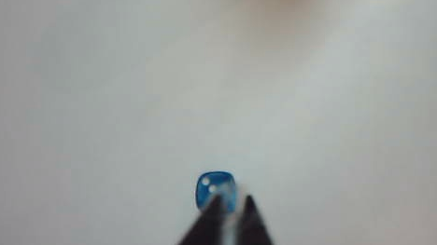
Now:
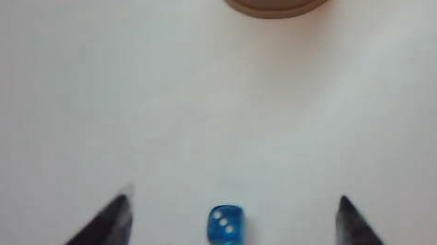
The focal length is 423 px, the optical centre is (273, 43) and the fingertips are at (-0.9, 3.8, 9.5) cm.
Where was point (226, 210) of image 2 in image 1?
[214, 176]
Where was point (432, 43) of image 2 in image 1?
out of view
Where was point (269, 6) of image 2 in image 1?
out of view
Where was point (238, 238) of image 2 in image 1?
[228, 203]
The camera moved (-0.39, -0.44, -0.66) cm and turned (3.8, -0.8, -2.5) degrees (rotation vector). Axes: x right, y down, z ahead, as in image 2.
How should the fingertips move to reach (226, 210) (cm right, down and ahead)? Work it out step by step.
In image 1: (214, 176)
Lens distortion: small
With the camera's turn undone = (214, 176) rotated by (-3.8, 0.8, 2.5) degrees = (212, 205)
Parallax in x = 212 − 226 = -14 px
Pixels from centre = 212 − 273 = -61 px
Depth = (focal length × move right − pixels from centre × move ahead) ÷ parallax = (423 × (-0.39) − (-61) × (-0.66)) ÷ (-14) = (-164.97 − 40.26) ÷ (-14) = -205.23 ÷ (-14) = 14.7 cm
Right of the camera = (x − centre x) × depth ÷ focal length = (226 − 273) × 14.7 ÷ 423 = -1.6 cm
Down from the camera = (y − centre y) × depth ÷ focal length = (210 − 43) × 14.7 ÷ 423 = 5.8 cm
From the fingertips = (right, down, depth) − fingertips = (-1.6, 5.8, 14.7) − (-0.9, 3.8, 9.5) = (-0.7, 2.0, 5.2) cm
Would the fingertips close on that exact spot? no
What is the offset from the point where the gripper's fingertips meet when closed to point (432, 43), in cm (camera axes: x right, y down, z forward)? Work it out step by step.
In image 1: out of view, so can't triangulate
Depth ≈ 19.4 cm
Right of the camera = (x − centre x) × depth ÷ focal length = (432 − 273) × 19.4 ÷ 423 = 7.3 cm
Down from the camera = (y − centre y) × depth ÷ focal length = (43 − 43) × 19.4 ÷ 423 = 0.0 cm
From the fingertips = (right, down, depth) − fingertips = (7.3, 0.0, 19.4) − (-0.9, 3.8, 9.5) = (8.2, -3.8, 9.9) cm
Would the fingertips close on that exact spot? no
